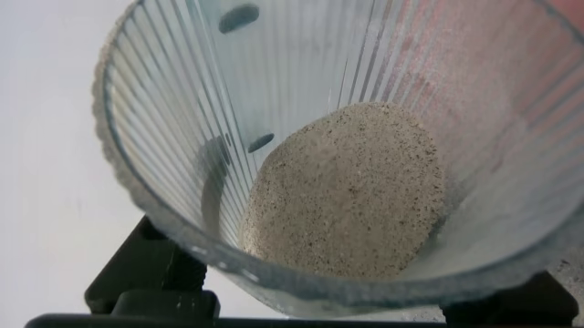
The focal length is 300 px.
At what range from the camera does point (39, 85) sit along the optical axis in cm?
27.6

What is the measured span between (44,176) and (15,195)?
0.032 meters

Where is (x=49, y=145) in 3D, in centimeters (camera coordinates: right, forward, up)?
(-21.8, 26.9, 1.6)

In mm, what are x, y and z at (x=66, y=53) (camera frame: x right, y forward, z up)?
(-208, 276, 104)

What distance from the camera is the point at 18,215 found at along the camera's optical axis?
264 millimetres

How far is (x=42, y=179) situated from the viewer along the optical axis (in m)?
0.266

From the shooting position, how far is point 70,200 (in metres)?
0.262

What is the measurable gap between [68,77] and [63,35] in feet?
0.141

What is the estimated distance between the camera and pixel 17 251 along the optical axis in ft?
0.853

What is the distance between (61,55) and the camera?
0.906ft

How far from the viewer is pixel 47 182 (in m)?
0.265

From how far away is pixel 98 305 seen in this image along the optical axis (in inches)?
2.56

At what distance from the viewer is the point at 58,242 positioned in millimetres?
258

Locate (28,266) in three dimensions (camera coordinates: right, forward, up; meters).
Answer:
(-0.227, 0.258, -0.092)

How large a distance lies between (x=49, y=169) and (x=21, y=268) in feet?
0.295
